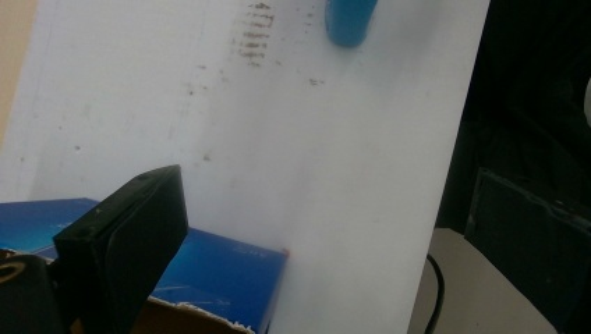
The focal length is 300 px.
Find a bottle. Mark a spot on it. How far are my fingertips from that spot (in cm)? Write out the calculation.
Where the fingertips would meet: at (321, 187), depth ≈ 11.4 cm
Bottle: at (347, 16), depth ≈ 26.6 cm
Ahead = object depth - fingertip depth = 26.6 - 11.4 = 15.2 cm
Right of the fingertips ≈ 3.6 cm
Down from the fingertips ≈ -14.1 cm
Total distance = √(ahead² + right² + down²) = √(15.2² + 3.6² + (-14.1)²) = 21.0 cm
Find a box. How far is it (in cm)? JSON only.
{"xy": [213, 295], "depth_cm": 19.6}
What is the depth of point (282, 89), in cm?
33.2
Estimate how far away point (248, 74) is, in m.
0.34
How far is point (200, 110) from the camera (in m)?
0.34
